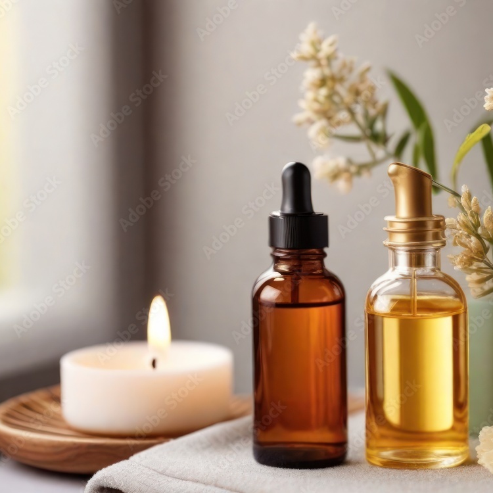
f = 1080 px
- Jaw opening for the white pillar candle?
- 68 mm
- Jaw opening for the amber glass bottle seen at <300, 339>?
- 33 mm
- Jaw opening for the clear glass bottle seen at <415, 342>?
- 36 mm
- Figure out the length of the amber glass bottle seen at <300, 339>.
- 111 mm
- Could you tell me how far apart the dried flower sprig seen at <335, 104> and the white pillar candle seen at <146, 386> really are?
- 140 mm
